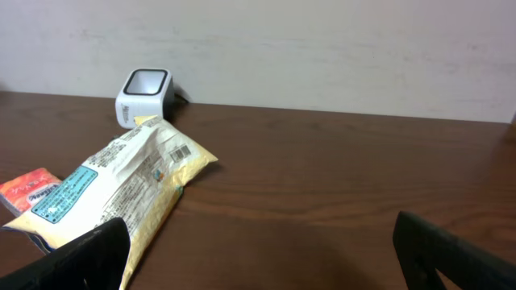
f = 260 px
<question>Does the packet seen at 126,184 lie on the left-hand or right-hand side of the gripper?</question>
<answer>left</answer>
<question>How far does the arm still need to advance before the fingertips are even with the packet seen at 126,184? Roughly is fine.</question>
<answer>16 centimeters</answer>
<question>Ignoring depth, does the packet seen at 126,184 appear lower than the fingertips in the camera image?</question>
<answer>no</answer>
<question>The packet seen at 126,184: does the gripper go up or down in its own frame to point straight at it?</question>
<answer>down</answer>
